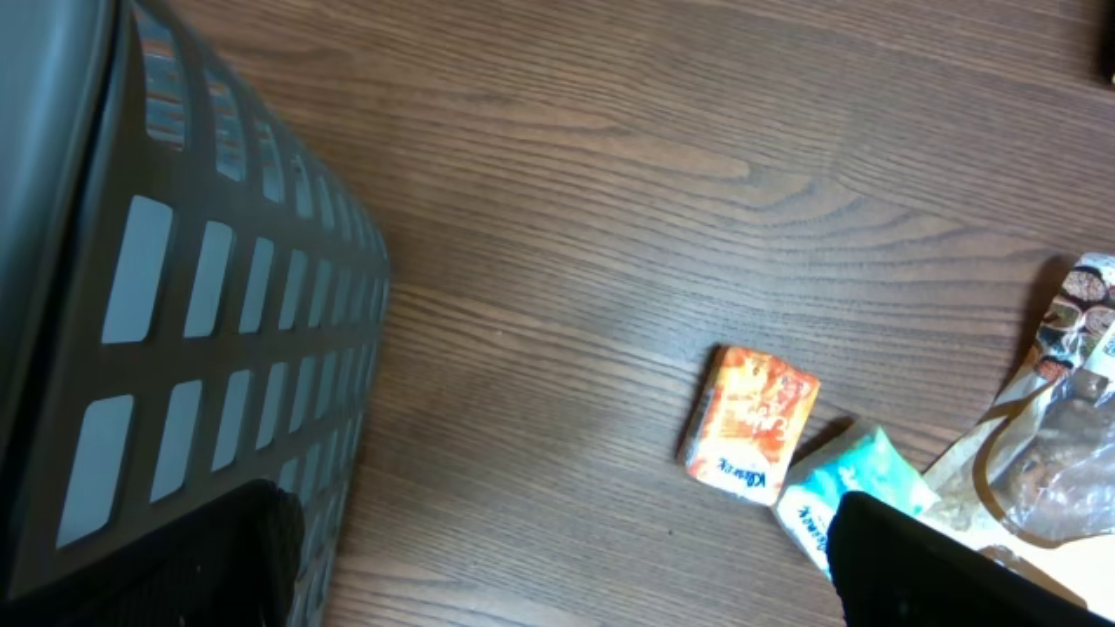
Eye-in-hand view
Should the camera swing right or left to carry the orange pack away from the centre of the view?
left

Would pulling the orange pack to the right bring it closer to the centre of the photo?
no

